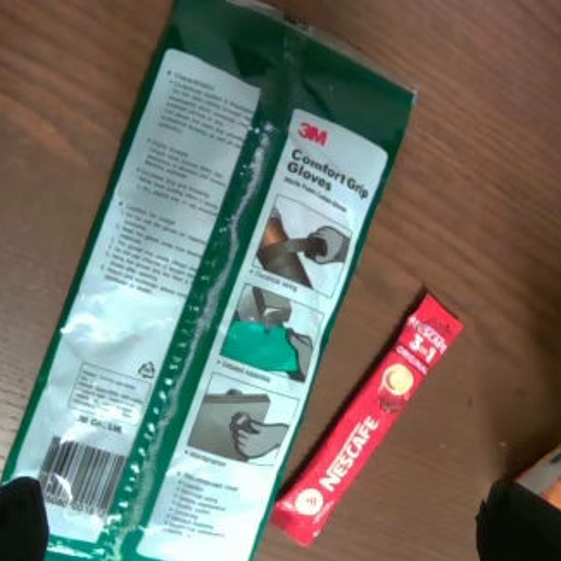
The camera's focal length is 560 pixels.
Turn the image a quarter turn counterclockwise. Which of the green packet at (266, 126) or the barcode would then be further left?
Answer:
the green packet
If a finger tracing straight across the picture must touch the barcode before the green packet at (266, 126), does it start from the left or right?
Answer:
left
Splitting the image down the middle and listing items per half, on which half's list, left or right, does the barcode not appear?
Answer:
right
